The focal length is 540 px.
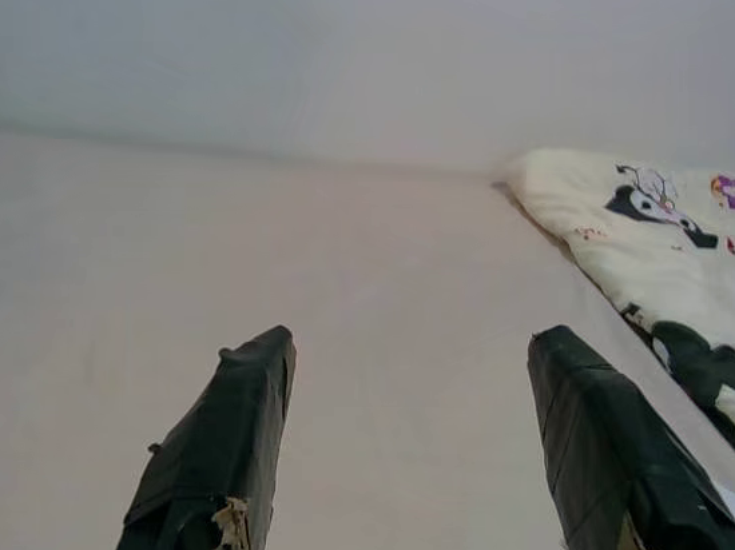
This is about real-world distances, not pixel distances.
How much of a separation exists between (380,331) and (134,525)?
21.70 inches

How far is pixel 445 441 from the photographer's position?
1.628 feet

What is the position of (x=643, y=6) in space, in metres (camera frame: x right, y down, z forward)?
(0.449, -0.438, 0.881)

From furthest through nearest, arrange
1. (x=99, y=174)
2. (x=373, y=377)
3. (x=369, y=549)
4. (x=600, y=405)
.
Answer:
(x=99, y=174) → (x=373, y=377) → (x=369, y=549) → (x=600, y=405)

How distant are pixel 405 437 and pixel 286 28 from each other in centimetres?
64.3

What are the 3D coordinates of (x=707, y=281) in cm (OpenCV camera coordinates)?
(46.7, 0.8, 74.1)

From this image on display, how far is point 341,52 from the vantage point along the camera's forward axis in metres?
0.852

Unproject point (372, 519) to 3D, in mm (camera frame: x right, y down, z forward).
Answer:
(4, 194, 421)

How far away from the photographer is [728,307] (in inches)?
27.69

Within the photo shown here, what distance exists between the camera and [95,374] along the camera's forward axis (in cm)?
49.1

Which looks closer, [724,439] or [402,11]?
[724,439]

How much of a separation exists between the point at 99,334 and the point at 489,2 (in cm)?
74.3

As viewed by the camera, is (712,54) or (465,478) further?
(712,54)

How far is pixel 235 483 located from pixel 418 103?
2.984 feet

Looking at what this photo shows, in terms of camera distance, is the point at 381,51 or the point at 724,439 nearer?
the point at 724,439

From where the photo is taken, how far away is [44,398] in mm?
462

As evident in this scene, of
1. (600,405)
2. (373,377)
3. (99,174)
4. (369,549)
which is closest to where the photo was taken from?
(600,405)

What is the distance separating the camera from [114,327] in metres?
0.541

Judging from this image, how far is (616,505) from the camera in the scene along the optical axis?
6.8 centimetres

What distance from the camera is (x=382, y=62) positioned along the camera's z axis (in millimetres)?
868

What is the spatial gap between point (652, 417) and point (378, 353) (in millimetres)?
510

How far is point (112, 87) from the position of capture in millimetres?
833

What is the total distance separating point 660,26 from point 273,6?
2.094ft
